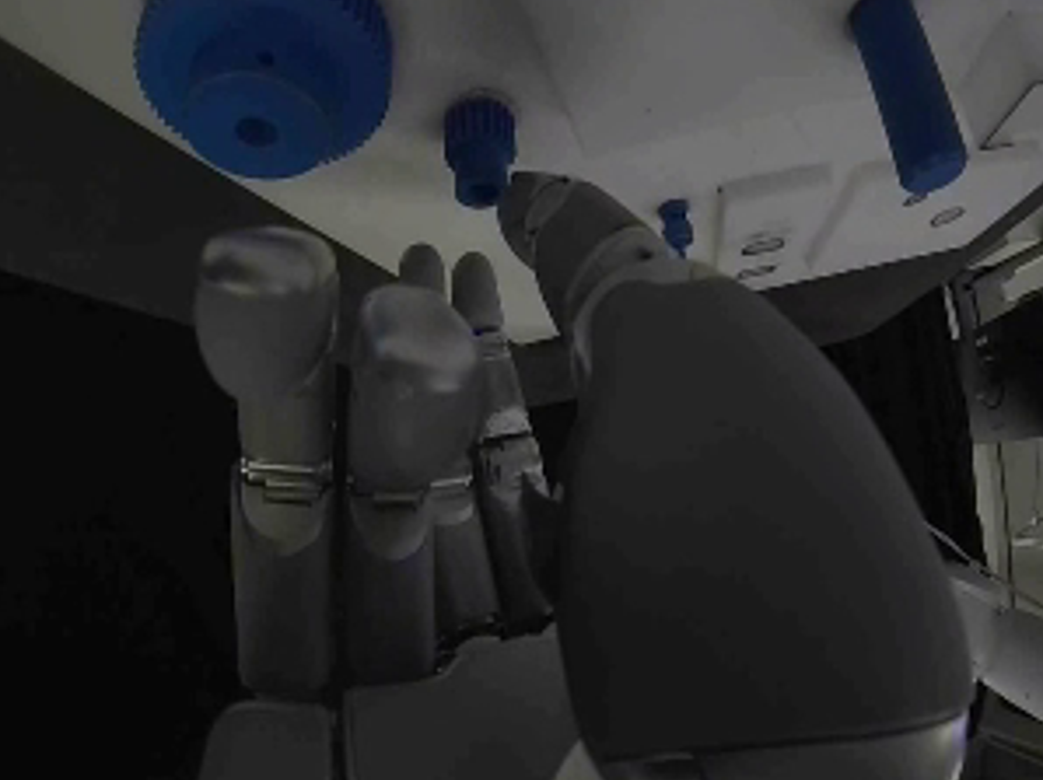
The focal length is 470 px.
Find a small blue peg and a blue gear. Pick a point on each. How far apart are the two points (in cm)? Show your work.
Small blue peg: at (481, 148), depth ≈ 12.3 cm
Blue gear: at (260, 50), depth ≈ 7.2 cm
Gap across the image ≈ 3.6 cm
Depth gap = 12.3 − 7.2 = 5.1 cm
Distance = √(gap across the image² + depth gap²) = √(3.6² + 5.1²) = 6.2 cm
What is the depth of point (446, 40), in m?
0.104
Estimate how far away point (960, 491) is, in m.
1.159
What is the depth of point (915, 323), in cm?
128.2
